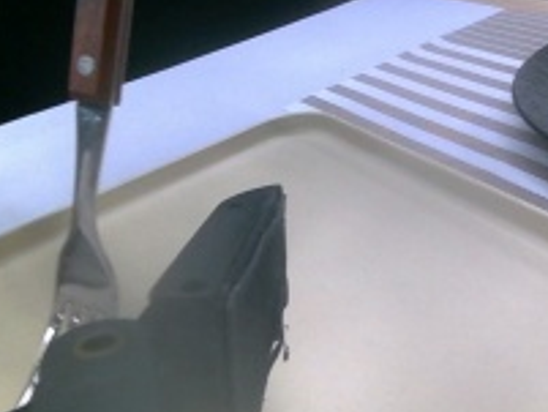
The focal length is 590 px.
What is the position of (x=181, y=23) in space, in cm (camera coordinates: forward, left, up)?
(75.7, 11.0, 22.5)

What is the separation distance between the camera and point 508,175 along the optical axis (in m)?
0.27

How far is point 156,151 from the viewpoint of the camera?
39.2 centimetres

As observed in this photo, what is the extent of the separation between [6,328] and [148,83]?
282 mm

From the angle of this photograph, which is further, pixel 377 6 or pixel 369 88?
pixel 377 6

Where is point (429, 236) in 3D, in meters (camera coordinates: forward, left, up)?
(0.249, -0.067, -0.013)

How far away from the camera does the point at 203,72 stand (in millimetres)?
502

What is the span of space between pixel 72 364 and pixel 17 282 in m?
0.24

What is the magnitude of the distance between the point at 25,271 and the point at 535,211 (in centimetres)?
23.4

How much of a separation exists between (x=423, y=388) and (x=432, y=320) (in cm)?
3.0

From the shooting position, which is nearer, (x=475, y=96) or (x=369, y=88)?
(x=475, y=96)

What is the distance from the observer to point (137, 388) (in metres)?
0.07

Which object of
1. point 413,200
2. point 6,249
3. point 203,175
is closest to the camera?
point 413,200

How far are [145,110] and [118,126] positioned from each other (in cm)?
2.6

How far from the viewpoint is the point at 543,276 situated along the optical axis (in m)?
0.21

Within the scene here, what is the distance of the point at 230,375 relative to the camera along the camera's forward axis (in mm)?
80

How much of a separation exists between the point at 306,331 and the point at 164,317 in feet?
0.49

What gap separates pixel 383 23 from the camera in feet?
1.69

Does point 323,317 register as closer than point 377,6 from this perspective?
Yes

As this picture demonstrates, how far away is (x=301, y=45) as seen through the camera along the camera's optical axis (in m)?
0.51

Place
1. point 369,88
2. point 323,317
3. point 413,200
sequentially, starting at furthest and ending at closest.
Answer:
1. point 369,88
2. point 413,200
3. point 323,317

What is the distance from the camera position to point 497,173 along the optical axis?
10.99 inches

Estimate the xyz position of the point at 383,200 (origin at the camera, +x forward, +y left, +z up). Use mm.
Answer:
(281, -53, 3)
